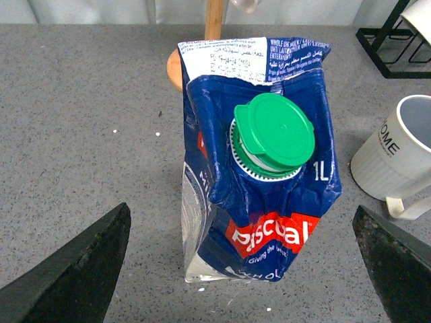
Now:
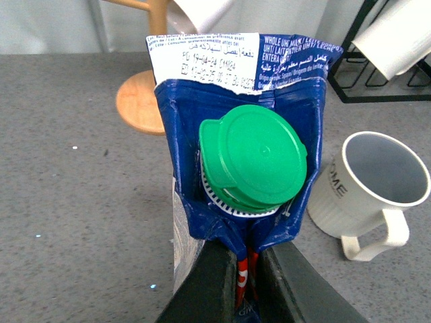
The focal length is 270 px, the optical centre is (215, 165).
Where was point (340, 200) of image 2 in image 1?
[390, 159]
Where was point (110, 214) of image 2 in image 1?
[167, 168]
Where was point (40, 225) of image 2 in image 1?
[106, 173]
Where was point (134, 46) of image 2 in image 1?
[180, 18]
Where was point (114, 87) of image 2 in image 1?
[163, 56]
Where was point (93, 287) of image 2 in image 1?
[157, 228]
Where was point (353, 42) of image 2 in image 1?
[403, 15]
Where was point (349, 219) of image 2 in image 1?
[397, 177]
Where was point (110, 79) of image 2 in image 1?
[159, 48]
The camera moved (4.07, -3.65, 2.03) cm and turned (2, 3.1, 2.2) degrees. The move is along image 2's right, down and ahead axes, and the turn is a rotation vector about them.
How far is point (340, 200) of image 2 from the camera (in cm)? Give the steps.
In image 1: (390, 159)
Lens distortion: small
Without the rotation = (390, 159) rotated by (-2, -3.1, -2.2) degrees = (370, 162)
Parallax in y = 162 - 200 = -38 px
Pixels from centre = 162 - 165 = -3 px
Depth = (focal length · move down - pixels from centre · move ahead) / parallax = (270 · (-3.65) - (-3) · 2.03) / (-38) = (-985.5 - (-6.09)) / (-38) = -979.41 / (-38) = 25.8 cm
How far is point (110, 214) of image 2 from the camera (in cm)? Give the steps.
In image 1: (167, 168)
Lens distortion: small
Without the rotation = (167, 168) rotated by (-2, -3.1, -2.2) degrees = (152, 180)
Parallax in x = 152 - 110 = 42 px
Pixels from centre = 152 - 215 = -63 px
Depth = (focal length · move right - pixels from centre · move ahead) / parallax = (270 · 4.07 - (-63) · 2.03) / 42 = (1098.9 - (-127.89)) / 42 = 1226.79 / 42 = 29.2 cm
